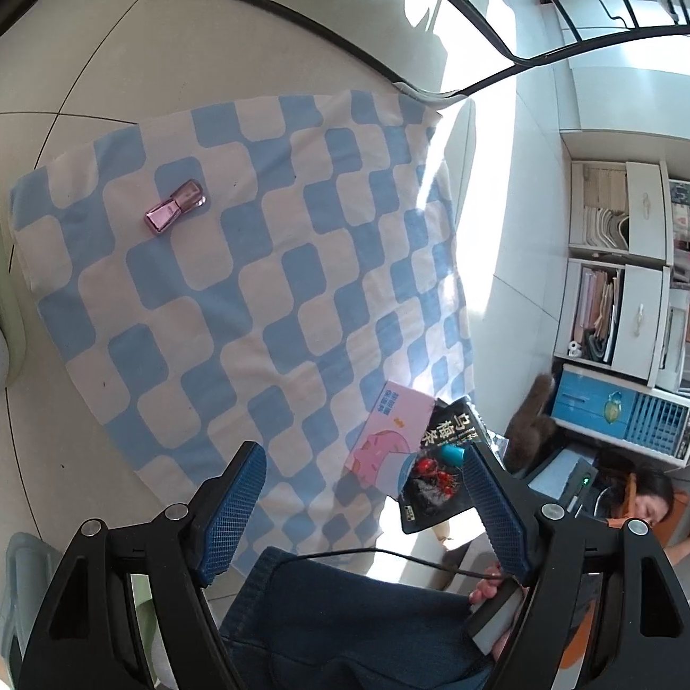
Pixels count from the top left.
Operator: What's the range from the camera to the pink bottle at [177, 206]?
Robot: Depth: 22.3 centimetres.
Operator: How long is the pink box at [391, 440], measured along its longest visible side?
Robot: Somewhere around 14.6 centimetres.
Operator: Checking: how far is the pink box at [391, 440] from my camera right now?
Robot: Roughly 42.7 centimetres from the viewpoint.
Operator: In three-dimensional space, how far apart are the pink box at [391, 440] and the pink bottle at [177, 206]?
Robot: About 37.0 centimetres.
